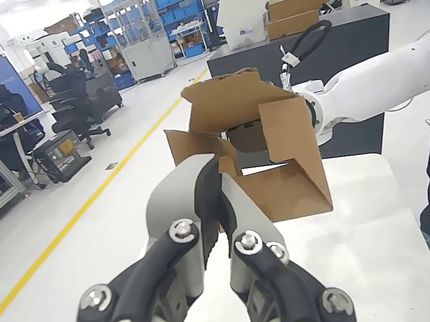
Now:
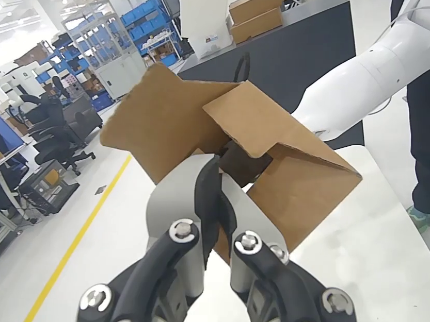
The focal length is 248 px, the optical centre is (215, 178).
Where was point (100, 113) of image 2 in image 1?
[121, 92]
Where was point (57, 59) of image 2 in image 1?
[86, 33]
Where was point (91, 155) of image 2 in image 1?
[106, 131]
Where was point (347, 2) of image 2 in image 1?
[386, 14]
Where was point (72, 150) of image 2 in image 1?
[89, 123]
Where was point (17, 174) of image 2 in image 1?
[33, 139]
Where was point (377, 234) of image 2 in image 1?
[384, 238]
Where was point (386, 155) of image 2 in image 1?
[400, 174]
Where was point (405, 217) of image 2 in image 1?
[414, 223]
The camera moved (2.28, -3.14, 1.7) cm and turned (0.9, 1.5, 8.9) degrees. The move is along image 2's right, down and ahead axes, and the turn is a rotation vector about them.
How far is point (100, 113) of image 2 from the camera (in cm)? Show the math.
In image 1: (121, 92)
Lens distortion: small
Corrected for the turn = (121, 92) rotated by (-0.9, -1.5, -8.9) degrees = (102, 112)
Shift in x = 102 - 100 = 2 px, too small to triangulate
Depth ≈ 573.0 cm
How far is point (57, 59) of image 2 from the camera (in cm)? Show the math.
In image 1: (86, 33)
Lens distortion: too large to triangulate
Depth ≈ 606.3 cm
